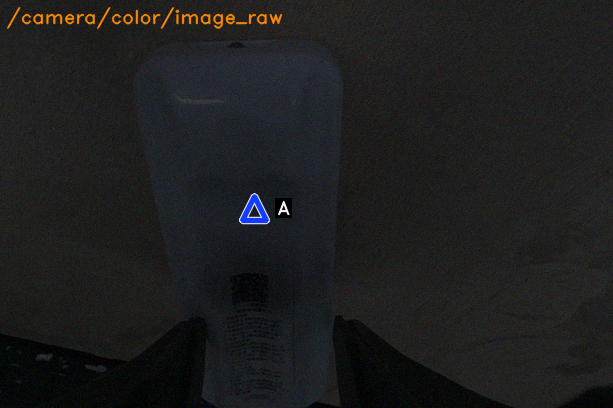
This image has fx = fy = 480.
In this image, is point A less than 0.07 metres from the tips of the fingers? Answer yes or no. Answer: yes
